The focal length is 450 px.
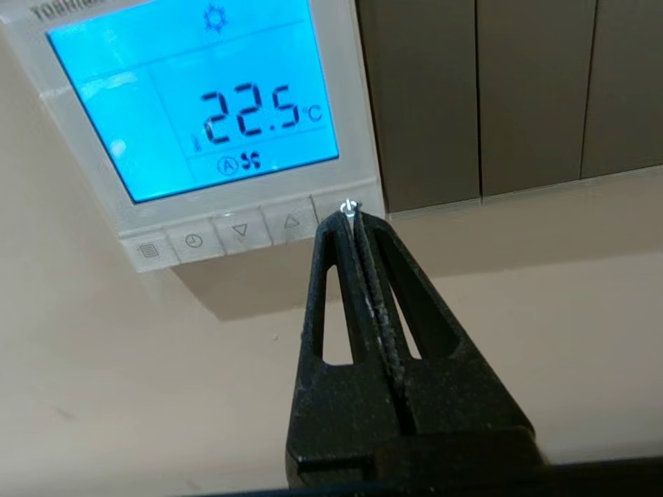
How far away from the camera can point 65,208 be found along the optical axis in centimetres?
14.8

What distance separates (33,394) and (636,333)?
0.925 feet

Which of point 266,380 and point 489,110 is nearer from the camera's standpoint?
point 489,110

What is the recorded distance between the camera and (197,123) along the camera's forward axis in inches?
4.65

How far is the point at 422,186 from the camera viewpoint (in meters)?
0.137

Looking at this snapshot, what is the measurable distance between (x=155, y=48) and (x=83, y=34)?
0.67 inches

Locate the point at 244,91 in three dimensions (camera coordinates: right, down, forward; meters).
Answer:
(-0.023, -0.041, 0.115)

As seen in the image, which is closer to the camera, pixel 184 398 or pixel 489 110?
pixel 489 110

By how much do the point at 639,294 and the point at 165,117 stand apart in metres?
0.194

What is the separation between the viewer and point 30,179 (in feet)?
0.463

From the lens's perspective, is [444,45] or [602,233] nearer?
[444,45]

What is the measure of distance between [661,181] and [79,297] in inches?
8.68

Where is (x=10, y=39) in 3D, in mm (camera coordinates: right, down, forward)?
(-78, -51, 101)

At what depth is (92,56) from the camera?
0.346ft

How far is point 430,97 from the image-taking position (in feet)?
0.402

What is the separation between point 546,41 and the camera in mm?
117

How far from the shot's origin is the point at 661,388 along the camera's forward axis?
0.227 m

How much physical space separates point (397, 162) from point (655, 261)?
0.122m

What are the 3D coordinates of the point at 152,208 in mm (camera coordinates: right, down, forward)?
(-55, -12, 131)

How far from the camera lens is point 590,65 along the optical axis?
4.76 inches
